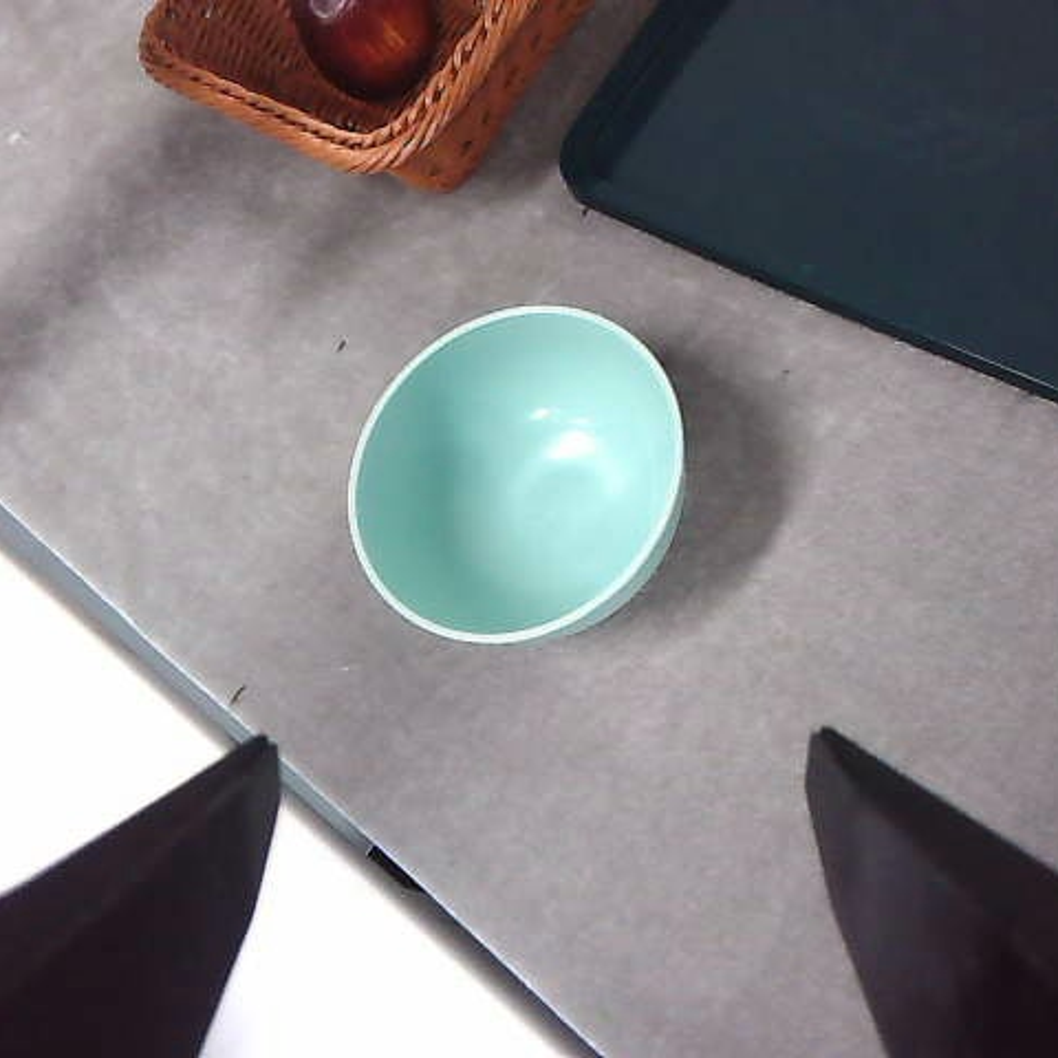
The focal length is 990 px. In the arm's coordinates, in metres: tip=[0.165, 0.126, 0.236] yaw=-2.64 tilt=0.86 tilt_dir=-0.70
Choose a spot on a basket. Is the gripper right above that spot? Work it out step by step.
Basket: at (448, 122)
Spot straight below the gripper: (809, 889)
Gap right in the picture ≈ -0.103 m
Gap up in the picture ≈ 0.282 m
Picture right, in the arm's axes = (cos(yaw), sin(yaw)) = (cos(-2.64), sin(-2.64)) = (-0.877, -0.481)
Picture up, in the arm's axes = (-sin(yaw), cos(yaw)) = (0.481, -0.877)
Move = gap right * picture right + gap up * picture up = -0.103 * (-0.877, -0.481) + 0.282 * (0.481, -0.877) = (0.226, -0.198) m
Goal = tip + move = (0.165, 0.126) + (0.226, -0.198) = (0.391, -0.072) m
Length of the move = sqrt(0.226^2 + (-0.198)^2) = 0.300 m
Lined up (within 0.02 m)? 0.300 >= 0.02, so no
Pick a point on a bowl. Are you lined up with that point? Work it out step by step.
Bowl: at (514, 472)
Spot straight below the gripper: (809, 889)
Gap right in the picture ≈ -0.094 m
Gap up in the picture ≈ 0.151 m
Picture right, in the arm's axes = (cos(yaw), sin(yaw)) = (cos(-2.64), sin(-2.64)) = (-0.877, -0.481)
Picture up, in the arm's axes = (-sin(yaw), cos(yaw)) = (0.481, -0.877)
Move = gap right * picture right + gap up * picture up = -0.094 * (-0.877, -0.481) + 0.151 * (0.481, -0.877) = (0.155, -0.087) m
Goal = tip + move = (0.165, 0.126) + (0.155, -0.087) = (0.320, 0.039) m
Length of the move = sqrt(0.155^2 + (-0.087)^2) = 0.178 m
Lined up (within 0.02 m)? 0.178 >= 0.02, so no
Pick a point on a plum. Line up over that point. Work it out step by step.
Plum: at (366, 36)
Spot straight below the gripper: (809, 889)
Gap right in the picture ≈ -0.149 m
Gap up in the picture ≈ 0.354 m
Picture right, in the arm's axes = (cos(yaw), sin(yaw)) = (cos(-2.64), sin(-2.64)) = (-0.877, -0.481)
Picture up, in the arm's axes = (-sin(yaw), cos(yaw)) = (0.481, -0.877)
Move = gap right * picture right + gap up * picture up = -0.149 * (-0.877, -0.481) + 0.354 * (0.481, -0.877) = (0.301, -0.239) m
Goal = tip + move = (0.165, 0.126) + (0.301, -0.239) = (0.466, -0.113) m
Length of the move = sqrt(0.301^2 + (-0.239)^2) = 0.384 m
Lined up before the move (within 0.02 m)? 0.384 >= 0.02, so no
